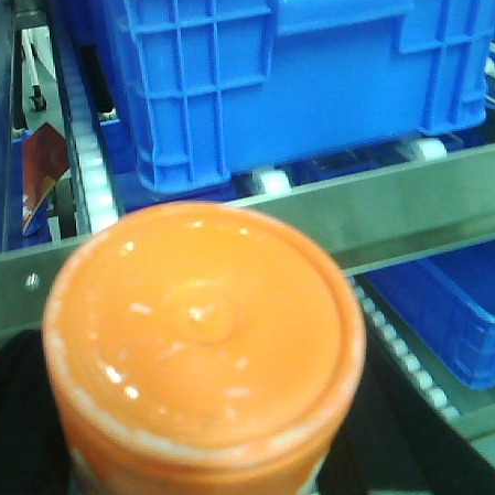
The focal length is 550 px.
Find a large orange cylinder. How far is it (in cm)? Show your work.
Position in the image: (202, 331)
Endpoints: (44, 350), (365, 350)
Size in pixels = 365 - 44 = 321 px
Actual size ≈ 4.9 cm
Depth = focal length * actual size / size in pixels = 550 * 4.9 / 321 = 8.4 cm
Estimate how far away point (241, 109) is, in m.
0.439
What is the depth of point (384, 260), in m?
0.455
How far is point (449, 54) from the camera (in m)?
0.458
